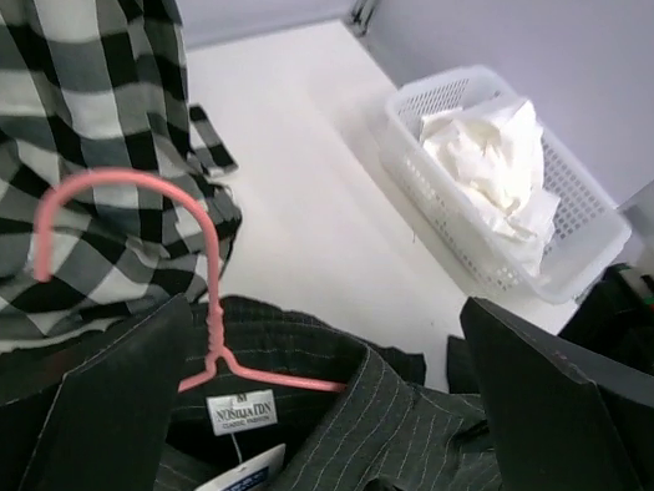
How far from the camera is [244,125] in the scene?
0.679m

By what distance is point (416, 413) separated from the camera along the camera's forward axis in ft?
0.818

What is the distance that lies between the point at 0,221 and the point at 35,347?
12.3 centimetres

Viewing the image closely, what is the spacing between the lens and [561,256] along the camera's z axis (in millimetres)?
728

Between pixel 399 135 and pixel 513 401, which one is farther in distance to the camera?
pixel 399 135

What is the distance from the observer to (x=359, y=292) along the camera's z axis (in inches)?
24.15

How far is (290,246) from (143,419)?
1.643 feet

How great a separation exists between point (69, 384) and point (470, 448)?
0.793 ft

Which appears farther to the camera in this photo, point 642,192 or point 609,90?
point 609,90

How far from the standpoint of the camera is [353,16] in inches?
36.04

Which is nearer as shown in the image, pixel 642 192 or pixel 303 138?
pixel 642 192

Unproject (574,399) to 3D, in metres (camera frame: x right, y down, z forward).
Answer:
(0.043, 0.027, 0.082)

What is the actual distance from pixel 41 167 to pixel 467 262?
1.717ft

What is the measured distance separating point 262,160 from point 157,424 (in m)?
0.566

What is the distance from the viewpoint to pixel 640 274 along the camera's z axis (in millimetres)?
240

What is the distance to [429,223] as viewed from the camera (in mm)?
705

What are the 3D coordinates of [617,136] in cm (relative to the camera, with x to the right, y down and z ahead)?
(41.0, -15.4, 67.4)

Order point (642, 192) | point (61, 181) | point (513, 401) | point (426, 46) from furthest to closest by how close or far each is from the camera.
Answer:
point (426, 46) > point (61, 181) > point (642, 192) > point (513, 401)

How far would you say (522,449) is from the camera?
105 millimetres

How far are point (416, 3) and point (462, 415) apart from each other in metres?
0.770

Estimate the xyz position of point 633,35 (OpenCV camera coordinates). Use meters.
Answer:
(0.393, -0.269, 0.611)

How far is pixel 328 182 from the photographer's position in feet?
2.232

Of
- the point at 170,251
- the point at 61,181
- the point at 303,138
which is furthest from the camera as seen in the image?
the point at 303,138
